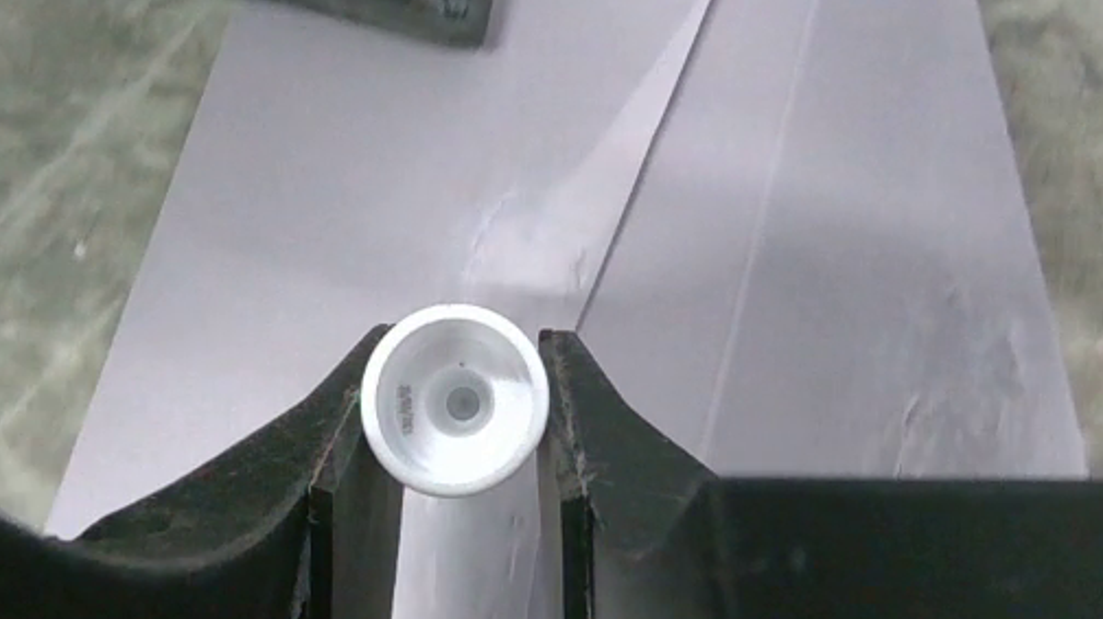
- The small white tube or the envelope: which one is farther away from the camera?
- The envelope.
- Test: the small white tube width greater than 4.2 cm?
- Nope.
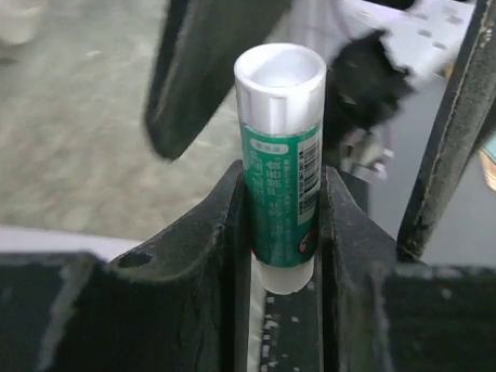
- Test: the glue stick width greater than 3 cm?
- Nope.
